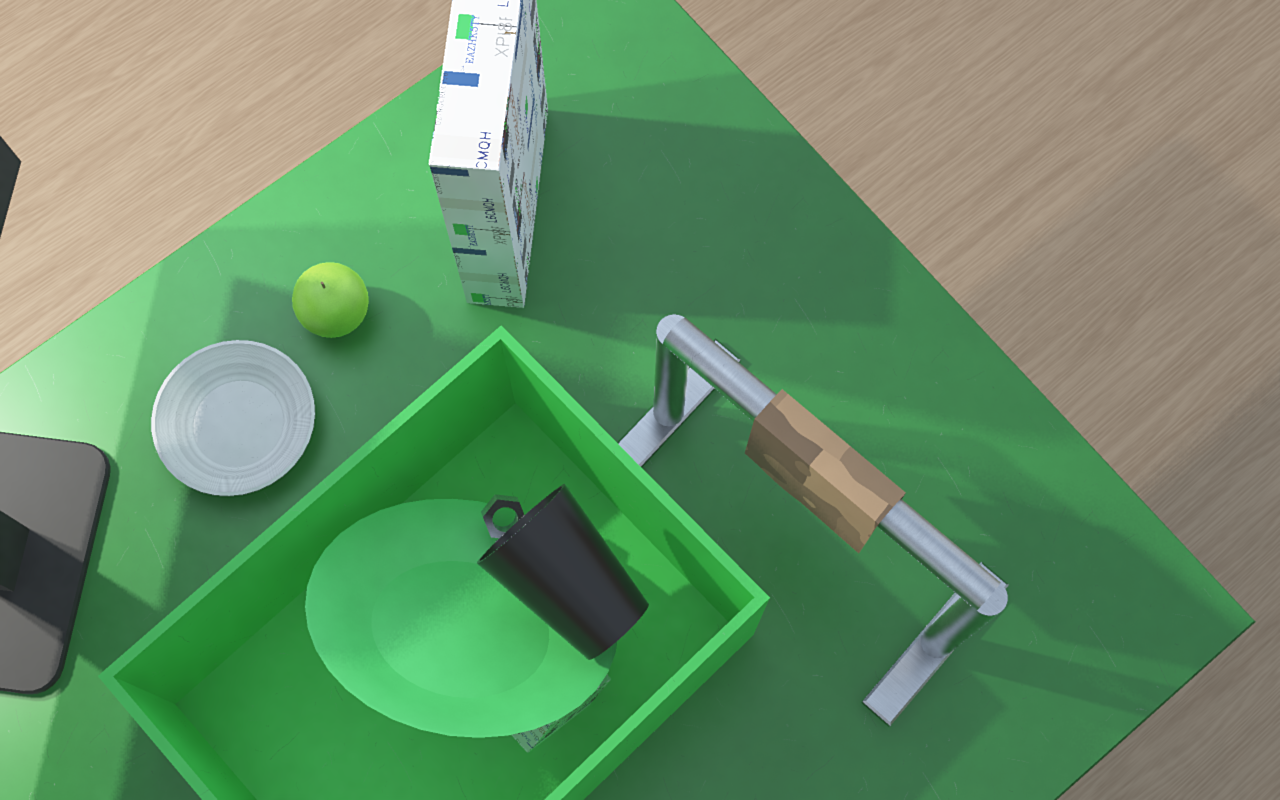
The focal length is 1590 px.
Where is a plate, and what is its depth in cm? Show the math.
Pixel: (233, 417)
Endpoints: (159, 454), (306, 381)
Size in the image = √((306 - 159)² + (454 - 381)²) = 164 px
Real size ≈ 14.0 cm
Distance from the camera = focal length × real size / size in the image = 1590 × 14.0 / 164 = 135.7 cm
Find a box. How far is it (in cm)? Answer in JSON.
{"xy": [491, 144], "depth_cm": 117.8}
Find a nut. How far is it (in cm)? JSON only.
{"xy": [497, 505], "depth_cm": 128.5}
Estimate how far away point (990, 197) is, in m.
2.496
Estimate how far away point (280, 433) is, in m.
1.399
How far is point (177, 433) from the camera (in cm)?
139.1
